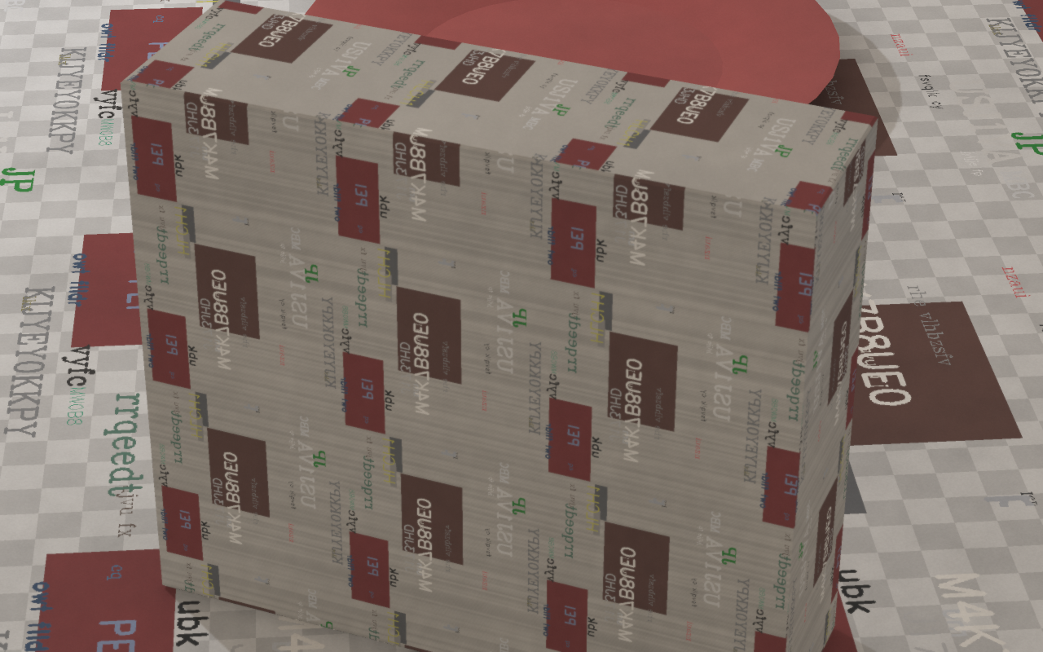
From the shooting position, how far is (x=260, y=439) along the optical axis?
792mm

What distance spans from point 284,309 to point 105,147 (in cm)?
35.6

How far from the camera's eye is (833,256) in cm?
71.0

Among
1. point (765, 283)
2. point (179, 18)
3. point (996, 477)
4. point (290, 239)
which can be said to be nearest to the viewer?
point (765, 283)

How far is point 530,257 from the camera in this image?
0.72m

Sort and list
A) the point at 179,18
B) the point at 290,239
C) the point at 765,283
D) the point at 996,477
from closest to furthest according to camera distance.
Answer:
the point at 765,283
the point at 290,239
the point at 996,477
the point at 179,18

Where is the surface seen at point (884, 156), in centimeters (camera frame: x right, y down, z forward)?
(15.2, -7.1, 109.3)

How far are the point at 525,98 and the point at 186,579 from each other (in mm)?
205

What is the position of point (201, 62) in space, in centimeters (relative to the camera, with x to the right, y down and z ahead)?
(-9.2, -7.6, 75.5)

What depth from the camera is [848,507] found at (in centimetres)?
87.8

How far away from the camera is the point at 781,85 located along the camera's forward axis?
1120mm

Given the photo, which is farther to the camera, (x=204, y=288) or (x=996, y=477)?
(x=996, y=477)

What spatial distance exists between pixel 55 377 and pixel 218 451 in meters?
0.16

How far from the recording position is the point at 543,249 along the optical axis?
0.72 m

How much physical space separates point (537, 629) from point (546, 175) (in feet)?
0.51

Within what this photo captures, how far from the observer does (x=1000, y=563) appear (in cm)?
85.2

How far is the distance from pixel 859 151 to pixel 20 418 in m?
0.35

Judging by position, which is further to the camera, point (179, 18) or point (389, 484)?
point (179, 18)

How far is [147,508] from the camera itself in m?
0.88

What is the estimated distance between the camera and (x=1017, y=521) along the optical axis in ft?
2.86

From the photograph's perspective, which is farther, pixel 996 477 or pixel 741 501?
pixel 996 477

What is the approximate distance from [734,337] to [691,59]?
47.0 centimetres

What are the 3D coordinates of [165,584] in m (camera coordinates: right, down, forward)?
(-0.114, 0.083, 0.838)
